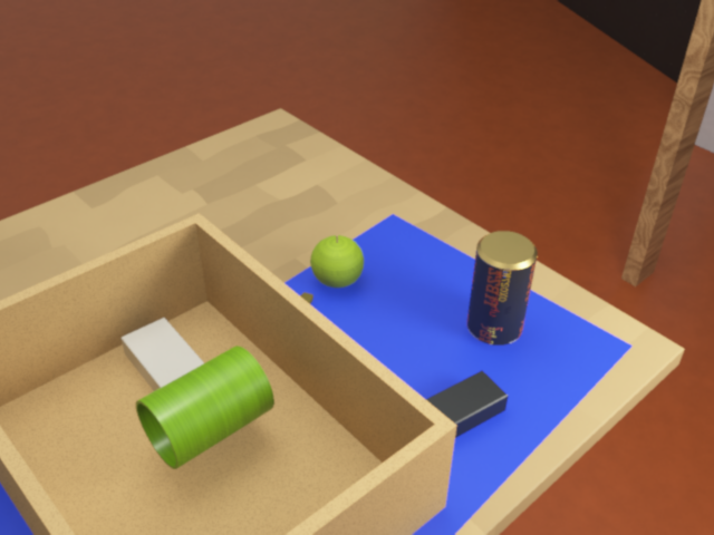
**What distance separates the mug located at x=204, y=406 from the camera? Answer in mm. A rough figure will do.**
730

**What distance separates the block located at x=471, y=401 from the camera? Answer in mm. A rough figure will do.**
821

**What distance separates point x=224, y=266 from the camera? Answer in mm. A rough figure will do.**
885

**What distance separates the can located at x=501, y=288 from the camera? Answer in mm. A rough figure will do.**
859

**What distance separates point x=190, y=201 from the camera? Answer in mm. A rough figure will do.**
1135

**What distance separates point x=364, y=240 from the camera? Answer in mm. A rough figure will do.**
1070

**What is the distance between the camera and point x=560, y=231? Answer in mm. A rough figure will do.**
2617

